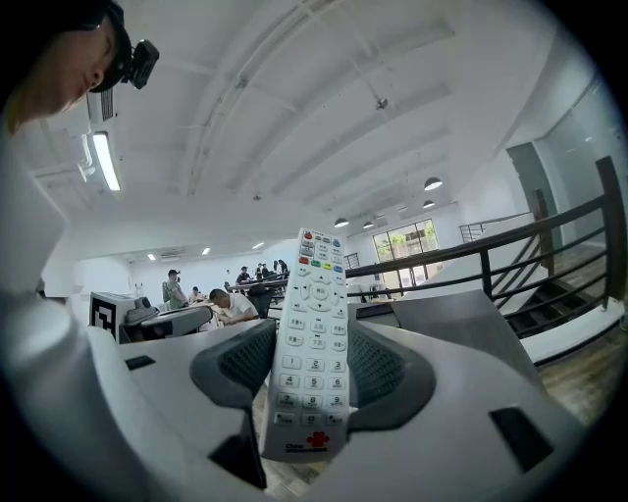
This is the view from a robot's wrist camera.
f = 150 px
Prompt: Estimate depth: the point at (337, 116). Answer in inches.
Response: Approximately 97 inches

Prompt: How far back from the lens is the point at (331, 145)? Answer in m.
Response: Approximately 3.41 meters

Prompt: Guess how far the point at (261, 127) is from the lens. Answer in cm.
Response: Approximately 230 centimeters

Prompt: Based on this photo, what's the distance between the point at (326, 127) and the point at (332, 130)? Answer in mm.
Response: Approximately 190 millimeters

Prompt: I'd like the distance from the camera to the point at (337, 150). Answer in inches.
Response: Approximately 135 inches

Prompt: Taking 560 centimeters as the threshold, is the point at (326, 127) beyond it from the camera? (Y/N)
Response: N

